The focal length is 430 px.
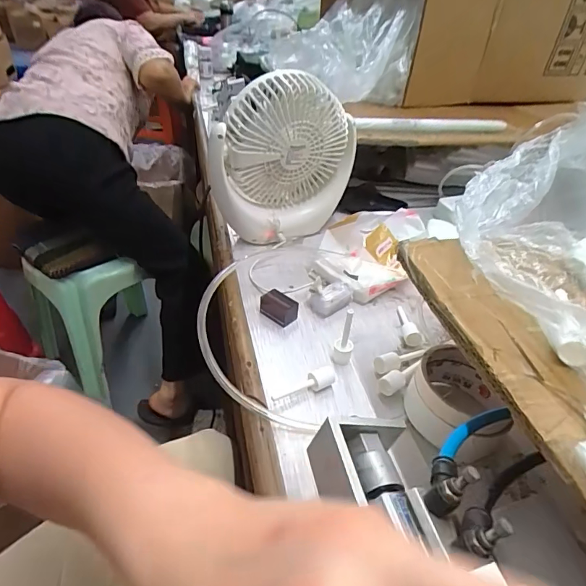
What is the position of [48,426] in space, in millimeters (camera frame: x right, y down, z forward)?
(-139, 76, 246)

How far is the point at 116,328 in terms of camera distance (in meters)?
1.539

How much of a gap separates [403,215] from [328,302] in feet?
0.549

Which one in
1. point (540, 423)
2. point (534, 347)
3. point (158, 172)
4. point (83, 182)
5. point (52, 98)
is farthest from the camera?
point (158, 172)

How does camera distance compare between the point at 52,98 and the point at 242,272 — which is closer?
the point at 242,272

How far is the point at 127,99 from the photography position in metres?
1.061

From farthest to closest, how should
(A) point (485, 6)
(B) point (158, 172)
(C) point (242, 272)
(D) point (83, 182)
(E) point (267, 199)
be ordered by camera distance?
(B) point (158, 172)
(D) point (83, 182)
(A) point (485, 6)
(E) point (267, 199)
(C) point (242, 272)

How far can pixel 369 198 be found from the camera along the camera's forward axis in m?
0.723

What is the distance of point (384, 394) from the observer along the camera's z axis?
1.360ft

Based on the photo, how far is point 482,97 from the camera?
2.822 ft

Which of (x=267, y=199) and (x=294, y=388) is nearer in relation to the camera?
(x=294, y=388)

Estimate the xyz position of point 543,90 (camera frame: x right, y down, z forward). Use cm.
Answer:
(50.9, -41.2, 87.8)

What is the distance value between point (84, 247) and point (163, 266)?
0.182 metres

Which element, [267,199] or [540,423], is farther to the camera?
[267,199]

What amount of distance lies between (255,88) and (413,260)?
30.2 cm

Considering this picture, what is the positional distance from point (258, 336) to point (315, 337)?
0.063 m

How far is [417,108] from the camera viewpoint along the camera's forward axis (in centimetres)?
81.5

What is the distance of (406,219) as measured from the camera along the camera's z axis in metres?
0.560

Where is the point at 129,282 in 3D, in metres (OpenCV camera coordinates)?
(-0.401, -0.026, 1.063)

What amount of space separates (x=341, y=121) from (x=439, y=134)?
0.679 feet

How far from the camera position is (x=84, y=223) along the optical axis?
1079 millimetres

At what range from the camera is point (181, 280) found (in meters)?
1.058

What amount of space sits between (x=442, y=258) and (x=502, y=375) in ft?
0.429
